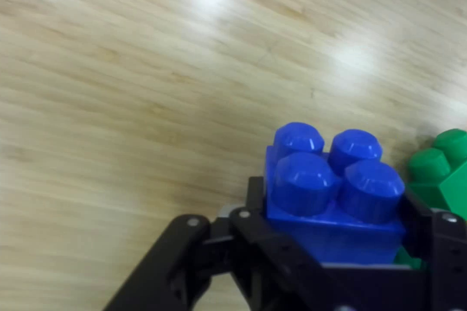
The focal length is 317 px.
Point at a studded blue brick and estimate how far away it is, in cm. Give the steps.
Position in the image: (305, 184)
Edges: (266, 190), (400, 196)
Span in pixels = sqrt((400 - 266)**2 + (196 - 190)**2) = 134 px
True span ~ 5.8 cm
Depth = focal length * true span / span in pixels = 317 * 5.8 / 134 = 13.7 cm
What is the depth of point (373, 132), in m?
0.254
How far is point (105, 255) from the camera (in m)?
0.186
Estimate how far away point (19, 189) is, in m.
0.173
